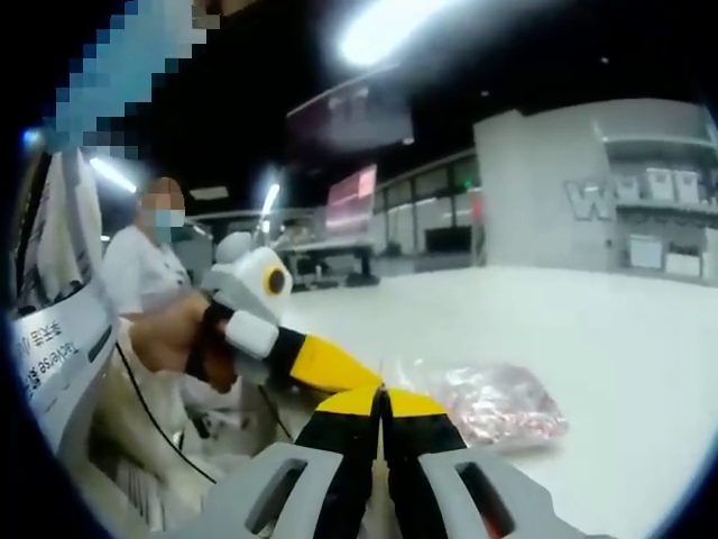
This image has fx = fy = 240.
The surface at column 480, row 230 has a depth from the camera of 2.79 m.
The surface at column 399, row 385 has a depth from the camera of 0.18 m.
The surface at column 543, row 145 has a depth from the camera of 1.98 m.
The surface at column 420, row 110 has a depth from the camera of 2.61 m.
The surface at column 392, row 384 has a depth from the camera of 0.18 m.
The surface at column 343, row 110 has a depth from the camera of 0.71 m.
